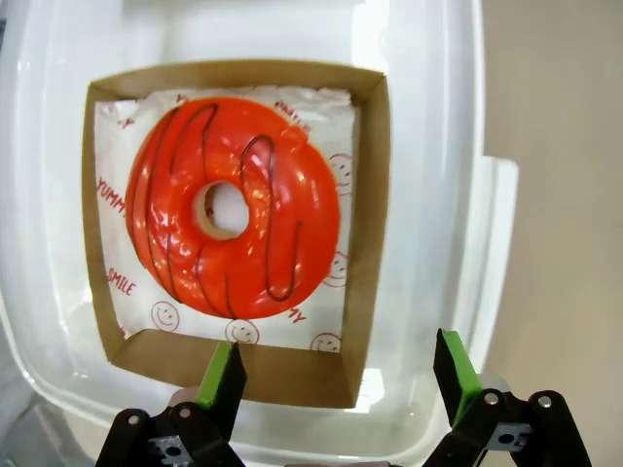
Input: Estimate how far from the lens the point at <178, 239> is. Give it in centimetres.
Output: 13.1 centimetres
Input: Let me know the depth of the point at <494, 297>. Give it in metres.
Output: 0.134 metres
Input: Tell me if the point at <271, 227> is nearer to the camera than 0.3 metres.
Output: yes
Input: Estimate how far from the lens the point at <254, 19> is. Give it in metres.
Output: 0.141 metres
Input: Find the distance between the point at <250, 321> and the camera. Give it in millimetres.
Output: 175 millimetres
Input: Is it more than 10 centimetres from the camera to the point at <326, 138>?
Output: yes
